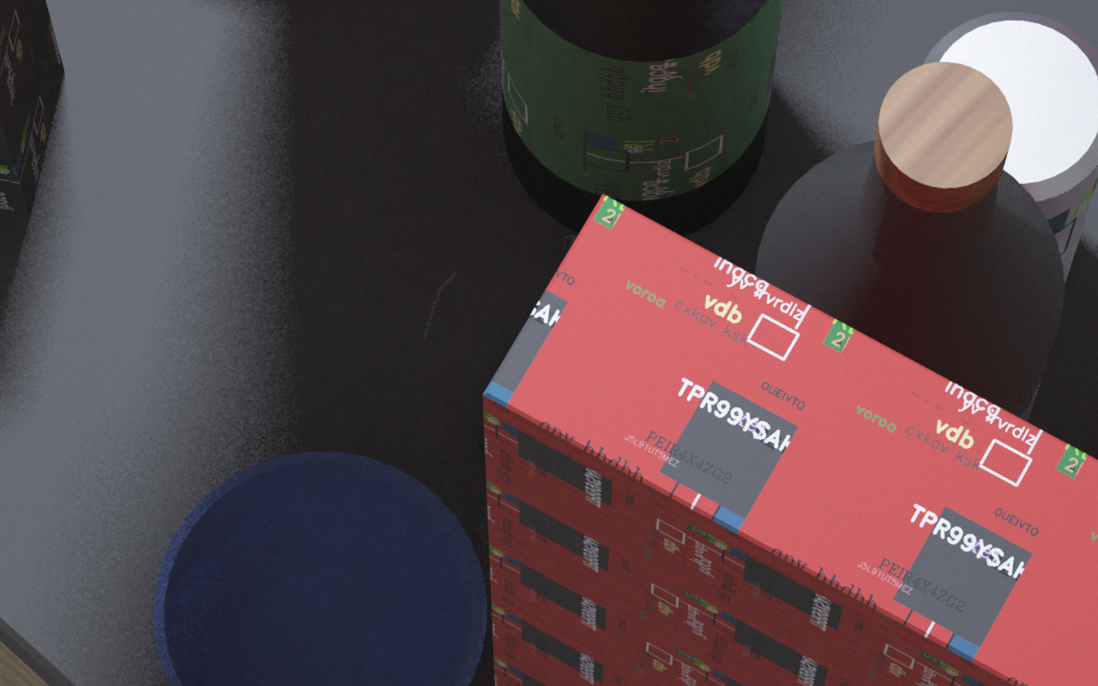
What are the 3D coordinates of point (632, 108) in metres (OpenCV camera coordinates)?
(0.022, -0.062, 1.307)

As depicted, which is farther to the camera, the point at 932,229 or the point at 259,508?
the point at 259,508

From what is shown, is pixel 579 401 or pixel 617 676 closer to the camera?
pixel 579 401

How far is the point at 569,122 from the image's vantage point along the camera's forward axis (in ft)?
4.37

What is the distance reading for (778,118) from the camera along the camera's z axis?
1428 millimetres

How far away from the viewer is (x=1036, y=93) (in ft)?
4.22

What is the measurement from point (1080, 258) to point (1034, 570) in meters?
0.38

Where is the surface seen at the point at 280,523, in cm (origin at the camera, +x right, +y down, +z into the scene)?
(-7.5, 5.0, 138.0)

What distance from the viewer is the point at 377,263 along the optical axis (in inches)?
55.71

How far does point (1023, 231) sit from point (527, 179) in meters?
0.25

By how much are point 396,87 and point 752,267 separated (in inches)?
4.55

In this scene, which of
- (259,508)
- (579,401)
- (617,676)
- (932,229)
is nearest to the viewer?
(579,401)

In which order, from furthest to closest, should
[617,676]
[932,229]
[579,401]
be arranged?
[617,676] → [932,229] → [579,401]

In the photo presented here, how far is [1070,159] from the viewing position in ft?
4.21

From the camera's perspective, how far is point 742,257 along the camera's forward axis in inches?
55.74

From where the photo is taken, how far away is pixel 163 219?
141.9 centimetres

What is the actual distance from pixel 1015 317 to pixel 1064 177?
10.0 cm

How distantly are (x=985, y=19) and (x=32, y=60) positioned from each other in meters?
0.27

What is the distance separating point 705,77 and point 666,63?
0.02 meters

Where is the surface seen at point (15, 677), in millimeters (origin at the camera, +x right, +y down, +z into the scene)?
(-232, 146, 2165)

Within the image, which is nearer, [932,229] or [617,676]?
[932,229]

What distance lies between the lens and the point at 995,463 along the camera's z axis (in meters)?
1.06

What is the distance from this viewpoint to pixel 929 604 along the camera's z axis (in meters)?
1.05
